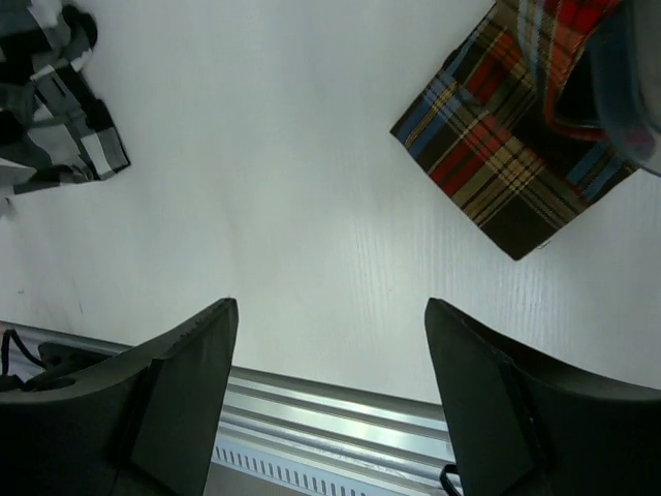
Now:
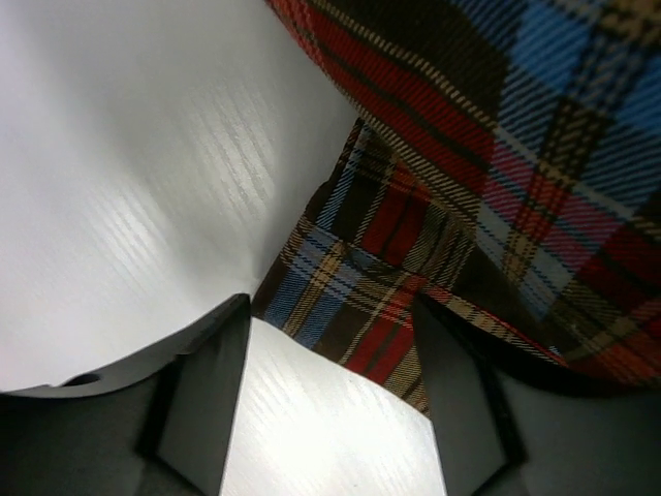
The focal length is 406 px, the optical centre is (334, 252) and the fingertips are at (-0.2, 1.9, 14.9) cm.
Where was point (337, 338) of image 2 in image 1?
[432, 151]
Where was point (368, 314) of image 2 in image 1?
[457, 136]
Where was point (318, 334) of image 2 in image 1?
[423, 146]
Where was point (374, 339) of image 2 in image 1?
[453, 155]
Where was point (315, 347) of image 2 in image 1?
[417, 157]
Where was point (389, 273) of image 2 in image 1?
[477, 106]
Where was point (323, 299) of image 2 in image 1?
[435, 120]
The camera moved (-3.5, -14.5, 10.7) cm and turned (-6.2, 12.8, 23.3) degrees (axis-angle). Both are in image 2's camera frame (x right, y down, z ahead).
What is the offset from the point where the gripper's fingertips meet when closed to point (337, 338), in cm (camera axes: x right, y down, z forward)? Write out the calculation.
Match in image 1: (432, 151)
Lens distortion: small
With the camera's turn undone = (432, 151) rotated by (6.2, -12.8, -23.3) degrees = (286, 93)
Disparity in y = 93 − 338 = -245 px
Pixels from centre = 93 − 252 = -159 px
Depth = (focal length × move down − pixels from centre × move ahead) / disparity = (406 × (-14.5) − (-159) × 10.7) / (-245) = (-5887 − (-1701.3)) / (-245) = -4185.7 / (-245) = 17.1 cm
Right of the camera = (x − centre x) × depth / focal length = (337 − 334) × 17.1 / 406 = 0.1 cm
Down from the camera = (y − centre y) × depth / focal length = (338 − 252) × 17.1 / 406 = 3.6 cm
Offset = (right, down, depth) − fingertips = (0.1, 3.6, 17.1) − (-0.2, 1.9, 14.9) = (0.3, 1.7, 2.2) cm
Between the fingers? no
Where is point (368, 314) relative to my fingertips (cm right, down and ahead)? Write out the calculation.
Match in image 1: (457, 136)
Lens distortion: small
With the camera's turn undone = (457, 136) rotated by (6.2, -12.8, -23.3) degrees = (303, 70)
Disparity in y = 70 − 314 = -244 px
Pixels from centre = 70 − 252 = -182 px
Depth = (focal length × move down − pixels from centre × move ahead) / disparity = (406 × (-14.5) − (-182) × 10.7) / (-244) = (-5887 − (-1947.4)) / (-244) = -3939.6 / (-244) = 16.1 cm
Right of the camera = (x − centre x) × depth / focal length = (368 − 334) × 16.1 / 406 = 1.3 cm
Down from the camera = (y − centre y) × depth / focal length = (314 − 252) × 16.1 / 406 = 2.5 cm
Offset = (right, down, depth) − fingertips = (1.3, 2.5, 16.1) − (-0.2, 1.9, 14.9) = (1.5, 0.6, 1.2) cm
Between the fingers? maybe
